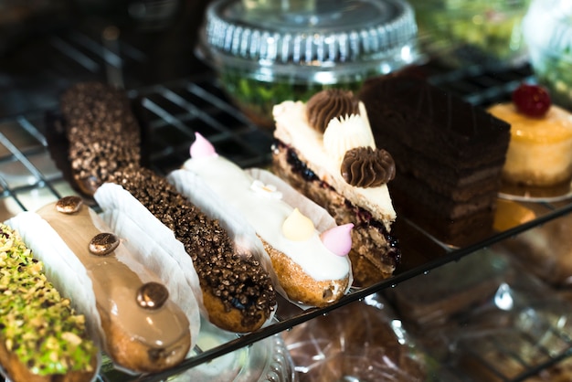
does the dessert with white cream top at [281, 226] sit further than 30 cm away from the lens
yes

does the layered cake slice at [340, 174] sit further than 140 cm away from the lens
no

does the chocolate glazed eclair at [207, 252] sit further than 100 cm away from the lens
no

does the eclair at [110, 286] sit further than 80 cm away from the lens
no

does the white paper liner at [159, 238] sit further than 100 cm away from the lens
no

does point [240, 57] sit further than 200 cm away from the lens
no

